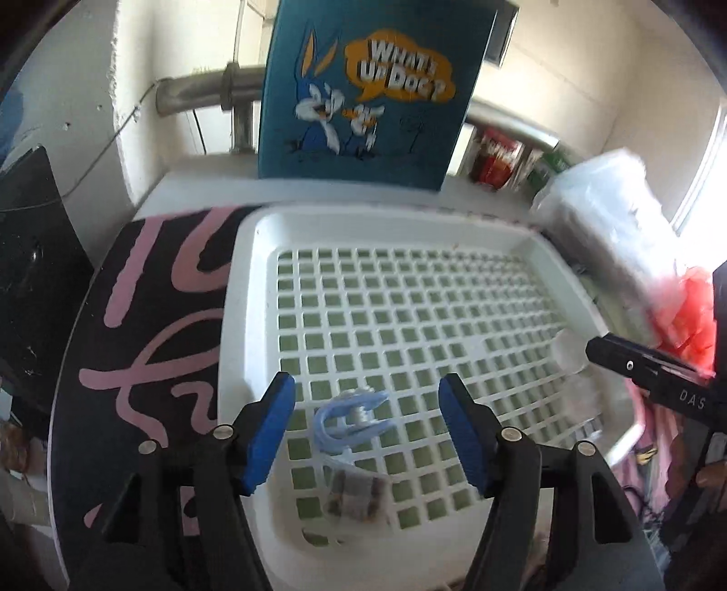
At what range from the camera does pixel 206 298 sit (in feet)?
0.592

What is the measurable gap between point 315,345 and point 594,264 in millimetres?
410

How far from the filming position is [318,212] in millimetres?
214

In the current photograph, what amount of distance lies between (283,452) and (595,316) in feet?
0.962

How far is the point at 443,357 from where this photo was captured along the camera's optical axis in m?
0.178

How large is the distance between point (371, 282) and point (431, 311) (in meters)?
0.049

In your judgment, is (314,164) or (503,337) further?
(314,164)

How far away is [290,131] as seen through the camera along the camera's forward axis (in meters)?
0.279

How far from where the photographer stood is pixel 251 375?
0.126 metres

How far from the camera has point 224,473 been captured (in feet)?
0.185

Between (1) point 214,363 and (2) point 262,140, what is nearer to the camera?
(1) point 214,363

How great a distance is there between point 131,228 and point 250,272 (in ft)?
0.618

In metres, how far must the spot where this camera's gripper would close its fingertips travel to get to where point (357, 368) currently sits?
0.031

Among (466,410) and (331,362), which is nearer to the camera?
(466,410)

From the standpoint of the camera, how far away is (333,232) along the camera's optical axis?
22.3cm

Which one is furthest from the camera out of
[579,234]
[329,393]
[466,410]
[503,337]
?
[579,234]

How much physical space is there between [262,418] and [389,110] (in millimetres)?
352

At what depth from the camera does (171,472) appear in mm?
57

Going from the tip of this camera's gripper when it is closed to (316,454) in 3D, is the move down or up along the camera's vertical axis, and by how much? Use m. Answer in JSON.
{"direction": "down", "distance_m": 0.040}

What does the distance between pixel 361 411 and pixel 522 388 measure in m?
0.124

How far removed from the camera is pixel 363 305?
193 millimetres

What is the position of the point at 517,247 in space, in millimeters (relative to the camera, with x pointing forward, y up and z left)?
(277, 65, -172)

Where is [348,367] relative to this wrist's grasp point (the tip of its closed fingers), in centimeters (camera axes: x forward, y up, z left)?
(3.0, -0.2, 0.9)

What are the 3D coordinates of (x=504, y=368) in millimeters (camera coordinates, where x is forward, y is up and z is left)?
(181, -46, -101)

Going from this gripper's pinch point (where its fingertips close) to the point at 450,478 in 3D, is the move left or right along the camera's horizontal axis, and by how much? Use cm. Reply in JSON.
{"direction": "right", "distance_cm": 4.7}

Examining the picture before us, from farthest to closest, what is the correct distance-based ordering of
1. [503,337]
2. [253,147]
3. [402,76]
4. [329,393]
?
1. [253,147]
2. [402,76]
3. [503,337]
4. [329,393]

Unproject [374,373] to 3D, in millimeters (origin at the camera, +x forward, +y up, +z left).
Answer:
(162, -40, -6)
